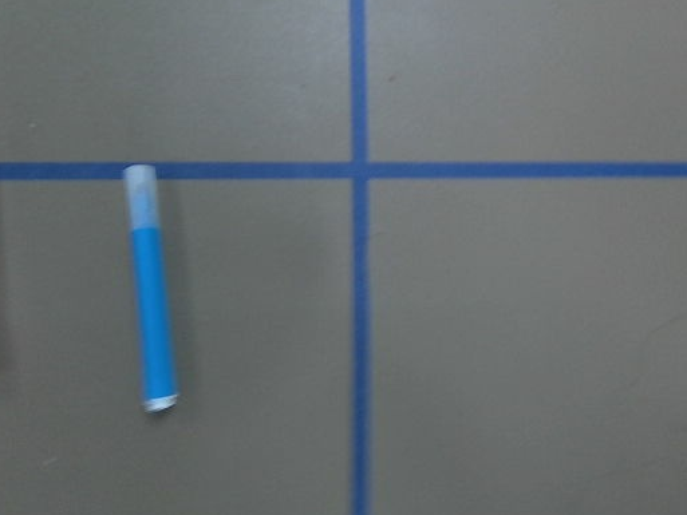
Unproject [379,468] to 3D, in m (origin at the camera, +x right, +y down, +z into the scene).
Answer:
(0.021, 0.122, 0.354)

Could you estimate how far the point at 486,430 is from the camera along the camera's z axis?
1.197 ft

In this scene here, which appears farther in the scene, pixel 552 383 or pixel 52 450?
pixel 552 383

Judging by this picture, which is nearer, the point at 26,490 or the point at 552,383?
the point at 26,490

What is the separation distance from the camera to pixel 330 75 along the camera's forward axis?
0.376 meters

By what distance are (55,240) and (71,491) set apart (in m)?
0.138

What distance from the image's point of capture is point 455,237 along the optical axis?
0.375 m

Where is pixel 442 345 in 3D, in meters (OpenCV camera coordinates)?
(0.059, 0.053, 0.367)

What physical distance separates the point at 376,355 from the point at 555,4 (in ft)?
0.828

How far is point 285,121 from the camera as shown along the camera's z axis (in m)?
0.369

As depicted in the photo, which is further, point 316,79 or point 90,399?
point 316,79

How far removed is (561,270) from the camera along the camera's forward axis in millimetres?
381

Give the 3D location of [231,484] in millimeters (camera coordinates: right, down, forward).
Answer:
(-63, 127, 343)

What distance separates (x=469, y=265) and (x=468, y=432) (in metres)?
0.099

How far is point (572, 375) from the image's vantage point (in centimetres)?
37.5

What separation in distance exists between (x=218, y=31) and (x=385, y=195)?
0.457 ft

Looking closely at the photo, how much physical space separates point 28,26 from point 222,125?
4.86 inches

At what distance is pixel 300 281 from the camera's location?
360mm

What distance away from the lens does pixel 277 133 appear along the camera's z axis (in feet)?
1.207

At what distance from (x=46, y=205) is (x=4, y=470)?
0.145m

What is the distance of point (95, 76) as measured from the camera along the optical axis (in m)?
0.359
